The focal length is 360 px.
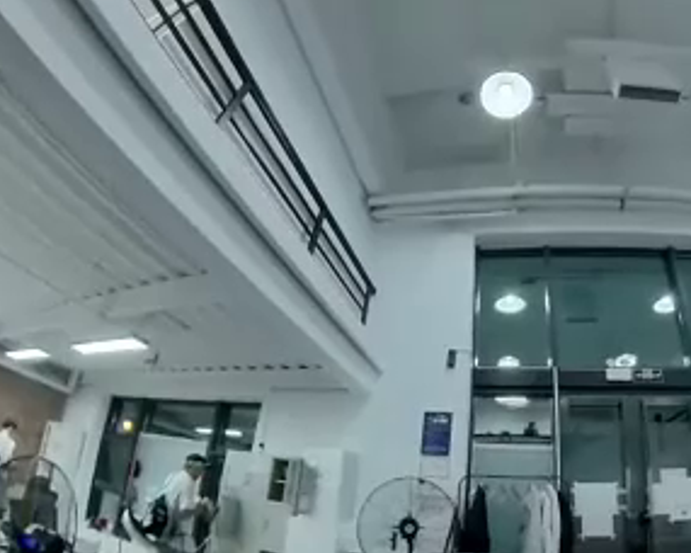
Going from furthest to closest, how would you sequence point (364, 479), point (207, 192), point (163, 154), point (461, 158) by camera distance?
1. point (461, 158)
2. point (364, 479)
3. point (207, 192)
4. point (163, 154)

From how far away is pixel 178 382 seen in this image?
5235mm

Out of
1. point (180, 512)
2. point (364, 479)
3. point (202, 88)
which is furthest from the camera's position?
point (364, 479)

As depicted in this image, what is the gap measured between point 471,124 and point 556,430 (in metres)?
4.080

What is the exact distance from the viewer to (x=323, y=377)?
13.798 ft

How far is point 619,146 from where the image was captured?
4.184 meters

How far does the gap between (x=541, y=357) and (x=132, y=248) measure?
4.141 m

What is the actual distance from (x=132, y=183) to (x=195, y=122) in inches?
16.82

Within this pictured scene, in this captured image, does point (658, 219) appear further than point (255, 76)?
Yes

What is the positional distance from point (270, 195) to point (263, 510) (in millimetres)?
2874

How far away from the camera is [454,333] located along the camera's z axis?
13.150 ft

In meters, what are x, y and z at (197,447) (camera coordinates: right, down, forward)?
(-2.185, 2.262, 4.829)

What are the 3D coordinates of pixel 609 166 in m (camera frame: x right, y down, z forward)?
(3.564, -1.789, 4.435)

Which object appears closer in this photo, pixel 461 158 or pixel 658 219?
pixel 658 219

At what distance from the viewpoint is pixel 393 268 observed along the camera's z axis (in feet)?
15.984

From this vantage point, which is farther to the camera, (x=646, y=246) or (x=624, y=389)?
(x=646, y=246)

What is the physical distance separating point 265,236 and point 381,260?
8.987ft

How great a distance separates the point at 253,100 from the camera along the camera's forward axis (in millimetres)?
2868

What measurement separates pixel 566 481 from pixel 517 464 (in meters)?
0.553

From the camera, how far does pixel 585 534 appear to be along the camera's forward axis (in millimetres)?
2451

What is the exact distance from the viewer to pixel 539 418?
10.985ft

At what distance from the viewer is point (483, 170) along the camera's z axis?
520.7 cm

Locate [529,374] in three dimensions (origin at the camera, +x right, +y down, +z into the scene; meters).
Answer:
(2.028, 1.036, 3.620)
